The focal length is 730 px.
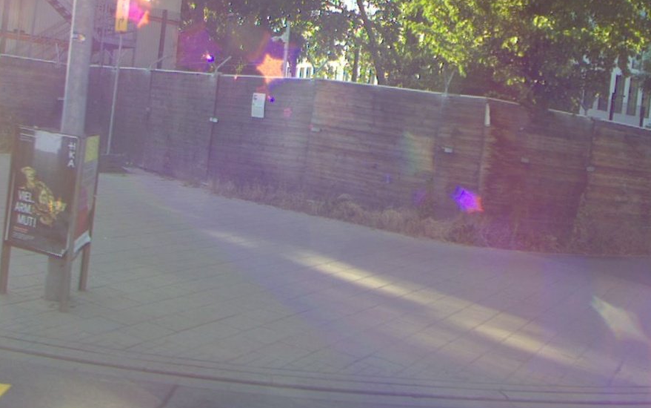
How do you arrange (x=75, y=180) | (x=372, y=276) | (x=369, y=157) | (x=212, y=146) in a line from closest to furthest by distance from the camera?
1. (x=75, y=180)
2. (x=372, y=276)
3. (x=369, y=157)
4. (x=212, y=146)

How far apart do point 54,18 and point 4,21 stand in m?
5.25

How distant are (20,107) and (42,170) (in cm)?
1323

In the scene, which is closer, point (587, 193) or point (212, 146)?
point (587, 193)

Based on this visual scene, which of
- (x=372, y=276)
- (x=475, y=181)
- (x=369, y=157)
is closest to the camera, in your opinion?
(x=372, y=276)

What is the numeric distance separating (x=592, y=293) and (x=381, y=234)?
10.9 feet

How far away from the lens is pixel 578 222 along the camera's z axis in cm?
1207

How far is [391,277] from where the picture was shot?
8.09 meters

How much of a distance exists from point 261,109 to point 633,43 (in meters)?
7.12

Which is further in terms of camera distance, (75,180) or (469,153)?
(469,153)

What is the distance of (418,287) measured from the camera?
25.7 ft

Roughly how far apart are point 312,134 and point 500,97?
328 centimetres

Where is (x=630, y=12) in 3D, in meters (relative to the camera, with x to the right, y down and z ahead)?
(4.90, -2.95, 11.48)

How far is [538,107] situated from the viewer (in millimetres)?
11578

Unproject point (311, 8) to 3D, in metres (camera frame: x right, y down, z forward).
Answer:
(-0.79, -10.66, 40.75)

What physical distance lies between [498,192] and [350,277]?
174 inches

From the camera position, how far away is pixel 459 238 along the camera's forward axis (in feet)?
36.5

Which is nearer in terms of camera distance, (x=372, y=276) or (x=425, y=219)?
(x=372, y=276)

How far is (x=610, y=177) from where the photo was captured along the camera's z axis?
41.8 ft

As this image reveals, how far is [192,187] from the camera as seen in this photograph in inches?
556

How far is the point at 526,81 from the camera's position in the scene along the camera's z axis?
36.2 ft

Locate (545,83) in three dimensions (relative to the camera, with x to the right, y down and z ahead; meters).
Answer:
(3.43, -1.80, 11.24)

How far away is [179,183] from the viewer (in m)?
14.6
